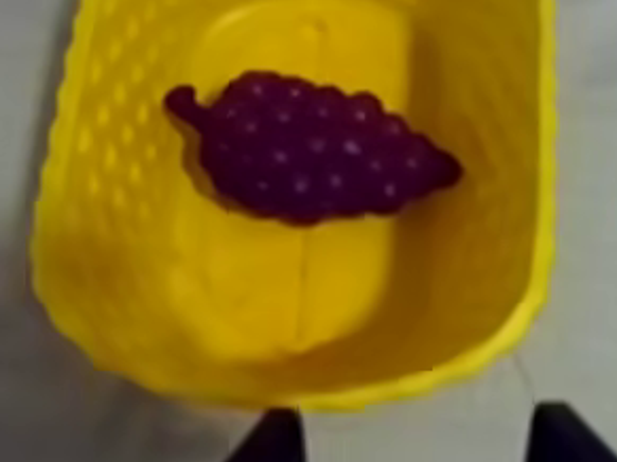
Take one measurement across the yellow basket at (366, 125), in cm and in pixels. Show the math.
Physical size ~ 18.6 cm
Endpoints: (55, 120), (551, 128)
Apparent size = sqrt((551 - 55)**2 + (128 - 120)**2) = 496 px
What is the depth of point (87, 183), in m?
0.301
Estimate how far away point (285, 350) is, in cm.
38.2
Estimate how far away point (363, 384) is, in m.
0.281
